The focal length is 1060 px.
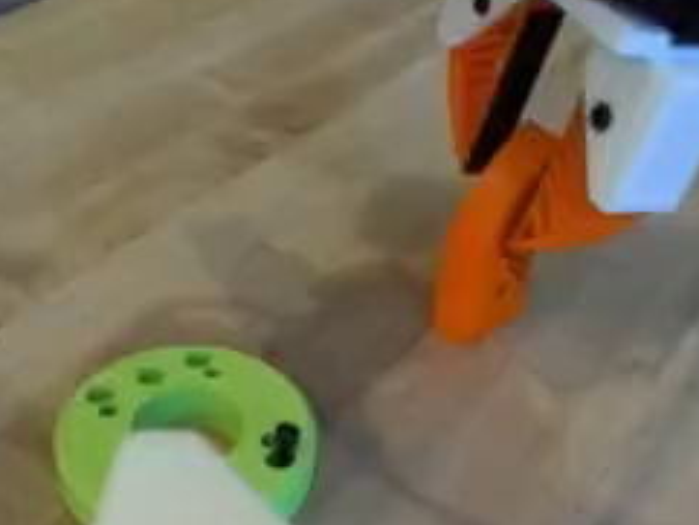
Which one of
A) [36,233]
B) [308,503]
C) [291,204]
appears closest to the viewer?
[308,503]

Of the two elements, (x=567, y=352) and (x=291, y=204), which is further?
(x=291, y=204)

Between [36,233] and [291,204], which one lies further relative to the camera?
[291,204]

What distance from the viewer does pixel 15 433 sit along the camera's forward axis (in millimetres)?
383

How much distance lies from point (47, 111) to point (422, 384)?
273 millimetres

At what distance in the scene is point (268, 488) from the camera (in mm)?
344

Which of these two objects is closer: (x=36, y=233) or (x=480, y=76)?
(x=480, y=76)

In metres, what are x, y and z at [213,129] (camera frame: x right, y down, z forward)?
(-0.073, -0.071, 0.573)

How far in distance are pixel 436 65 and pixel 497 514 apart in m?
0.363

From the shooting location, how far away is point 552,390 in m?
0.427

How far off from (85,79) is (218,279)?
198 mm

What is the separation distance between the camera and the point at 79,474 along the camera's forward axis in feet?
1.142

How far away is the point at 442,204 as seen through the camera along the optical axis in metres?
0.533

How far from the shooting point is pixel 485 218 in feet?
1.361

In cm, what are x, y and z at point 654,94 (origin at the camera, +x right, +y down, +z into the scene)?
(9.8, -5.4, 33.6)

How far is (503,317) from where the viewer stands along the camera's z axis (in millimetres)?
453

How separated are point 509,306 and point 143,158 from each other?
0.207 m

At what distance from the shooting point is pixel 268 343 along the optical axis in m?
0.435

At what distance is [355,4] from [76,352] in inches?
15.33

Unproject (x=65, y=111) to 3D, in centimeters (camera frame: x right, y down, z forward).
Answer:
(-15.1, -8.0, 57.2)

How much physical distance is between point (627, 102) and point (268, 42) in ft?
1.187

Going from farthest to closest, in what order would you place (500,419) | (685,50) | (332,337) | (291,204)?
1. (291,204)
2. (332,337)
3. (500,419)
4. (685,50)

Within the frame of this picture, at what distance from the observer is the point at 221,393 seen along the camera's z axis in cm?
38.3
